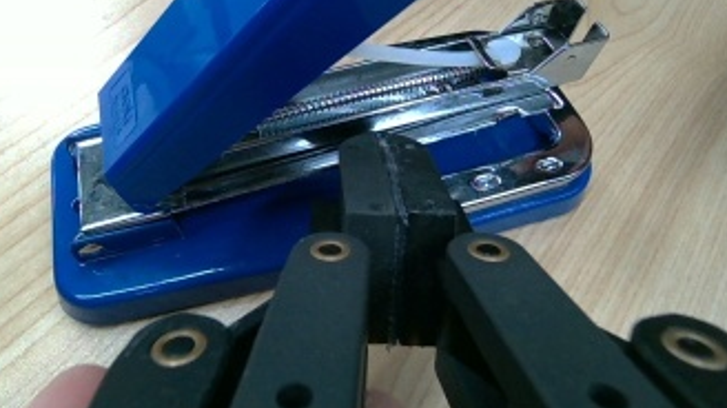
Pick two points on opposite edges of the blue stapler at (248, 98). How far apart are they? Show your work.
Real size ≈ 12.8 cm
Opposite edges: (58, 147), (582, 14)
Size in the image = √((582 - 58)² + (147 - 14)²) = 541 px
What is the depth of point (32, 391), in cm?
9.6
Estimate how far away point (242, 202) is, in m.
0.110
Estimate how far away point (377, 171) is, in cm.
7.4
